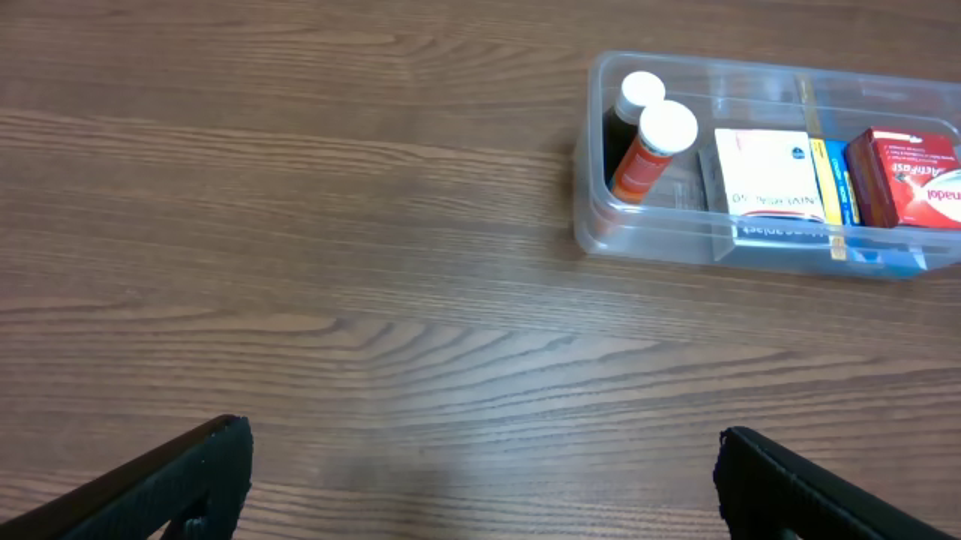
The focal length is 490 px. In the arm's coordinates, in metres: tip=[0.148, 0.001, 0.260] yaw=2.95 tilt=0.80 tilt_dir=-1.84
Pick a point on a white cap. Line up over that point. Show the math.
White cap: pixel (668, 122)
Going straight down, the gripper lands at: (450, 444)
Error right in the picture: about 0.121 m
Error up in the picture: about 0.179 m
Picture right, in the arm's axes = (cos(yaw), sin(yaw)) = (cos(2.95), sin(2.95)) = (-0.982, 0.190)
Picture up, in the arm's axes = (-sin(yaw), cos(yaw)) = (-0.190, -0.982)
Move = error right * picture right + error up * picture up = 0.121 * (-0.982, 0.190) + 0.179 * (-0.190, -0.982) = (-0.153, -0.153) m
Goal = tip + move = (0.148, 0.001) + (-0.153, -0.153) = (-0.005, -0.152) m
Length of the move = sqrt((-0.153)^2 + (-0.153)^2) = 0.216 m
Lined up before the move (within 0.02 m)? 0.216 >= 0.02, so no
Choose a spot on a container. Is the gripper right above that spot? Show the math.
Container: pixel (829, 104)
Going straight down, the gripper lands at: (450, 444)
Error right in the picture: about 0.291 m
Error up in the picture: about 0.254 m
Picture right, in the arm's axes = (cos(yaw), sin(yaw)) = (cos(2.95), sin(2.95)) = (-0.982, 0.190)
Picture up, in the arm's axes = (-sin(yaw), cos(yaw)) = (-0.190, -0.982)
Move = error right * picture right + error up * picture up = 0.291 * (-0.982, 0.190) + 0.254 * (-0.190, -0.982) = (-0.334, -0.194) m
Goal = tip + move = (0.148, 0.001) + (-0.334, -0.194) = (-0.186, -0.193) m
Length of the move = sqrt((-0.334)^2 + (-0.194)^2) = 0.386 m
Lined up (within 0.02 m)? 0.386 >= 0.02, so no
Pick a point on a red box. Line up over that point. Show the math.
Red box: pixel (903, 162)
Going straight down, the gripper lands at: (450, 444)
Error right in the picture: about 0.342 m
Error up in the picture: about 0.206 m
Picture right, in the arm's axes = (cos(yaw), sin(yaw)) = (cos(2.95), sin(2.95)) = (-0.982, 0.190)
Picture up, in the arm's axes = (-sin(yaw), cos(yaw)) = (-0.190, -0.982)
Move = error right * picture right + error up * picture up = 0.342 * (-0.982, 0.190) + 0.206 * (-0.190, -0.982) = (-0.375, -0.137) m
Goal = tip + move = (0.148, 0.001) + (-0.375, -0.137) = (-0.227, -0.136) m
Length of the move = sqrt((-0.375)^2 + (-0.137)^2) = 0.399 m
Lined up before the move (within 0.02 m)? 0.399 >= 0.02, so no
